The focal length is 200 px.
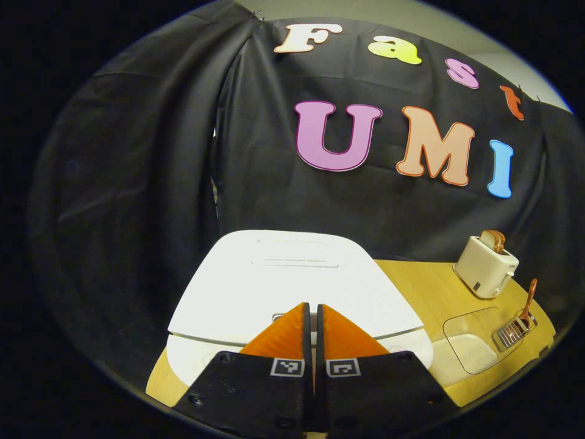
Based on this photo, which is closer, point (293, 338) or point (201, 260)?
point (293, 338)

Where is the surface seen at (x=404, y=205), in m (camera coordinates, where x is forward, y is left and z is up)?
(0.612, -0.400, 0.057)

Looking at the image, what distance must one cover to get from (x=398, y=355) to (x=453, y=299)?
1.763 feet

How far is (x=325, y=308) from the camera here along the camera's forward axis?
0.440 ft

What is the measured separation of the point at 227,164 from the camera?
64.6 cm

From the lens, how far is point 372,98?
0.506 m

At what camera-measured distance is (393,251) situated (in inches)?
27.30

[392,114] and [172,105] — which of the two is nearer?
[172,105]

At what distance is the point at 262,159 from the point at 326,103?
31.7cm

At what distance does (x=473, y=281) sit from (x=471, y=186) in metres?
0.429

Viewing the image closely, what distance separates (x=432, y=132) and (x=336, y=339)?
28.86 inches

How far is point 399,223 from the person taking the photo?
64.2cm

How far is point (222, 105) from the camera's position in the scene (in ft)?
1.855

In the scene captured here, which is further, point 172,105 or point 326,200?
point 326,200

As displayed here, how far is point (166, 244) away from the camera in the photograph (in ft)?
1.747

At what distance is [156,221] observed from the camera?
47.7 centimetres

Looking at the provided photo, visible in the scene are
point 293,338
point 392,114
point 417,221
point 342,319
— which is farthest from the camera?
point 417,221

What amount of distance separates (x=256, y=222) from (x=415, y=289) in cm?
59.2

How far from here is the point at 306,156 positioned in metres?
0.621

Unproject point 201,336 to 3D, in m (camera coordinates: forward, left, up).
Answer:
(0.116, 0.076, -0.104)

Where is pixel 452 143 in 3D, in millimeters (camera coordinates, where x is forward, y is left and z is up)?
(475, -567, 321)

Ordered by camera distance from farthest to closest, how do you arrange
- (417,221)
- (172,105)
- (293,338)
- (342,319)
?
(417,221), (172,105), (342,319), (293,338)

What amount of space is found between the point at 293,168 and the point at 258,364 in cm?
63.2
